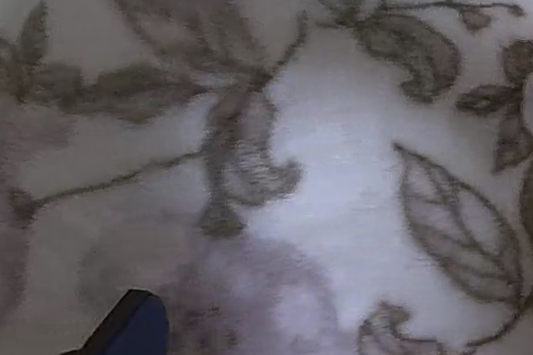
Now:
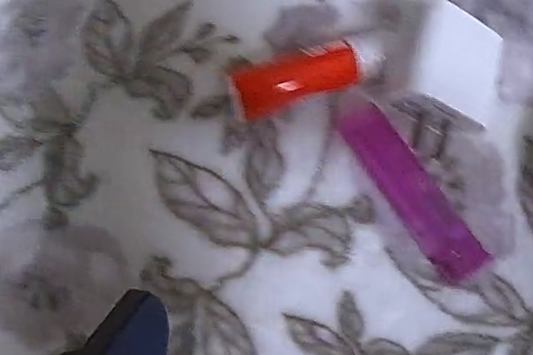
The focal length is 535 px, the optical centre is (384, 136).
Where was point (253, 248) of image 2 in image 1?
[516, 306]
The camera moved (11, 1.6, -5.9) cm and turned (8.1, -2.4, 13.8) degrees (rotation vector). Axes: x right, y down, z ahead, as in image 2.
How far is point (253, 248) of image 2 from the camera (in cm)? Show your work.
Match in image 1: (516, 306)
Lens distortion: too large to triangulate
Estimated depth ≈ 20.0 cm
